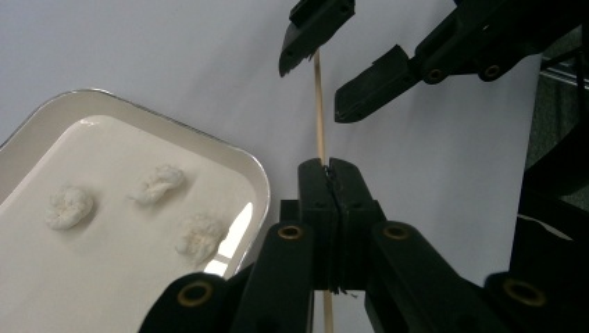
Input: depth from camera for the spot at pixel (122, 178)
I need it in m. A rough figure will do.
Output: 0.17 m
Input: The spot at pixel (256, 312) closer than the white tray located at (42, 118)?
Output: yes
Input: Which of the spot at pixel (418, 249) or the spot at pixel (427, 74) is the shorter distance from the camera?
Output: the spot at pixel (418, 249)
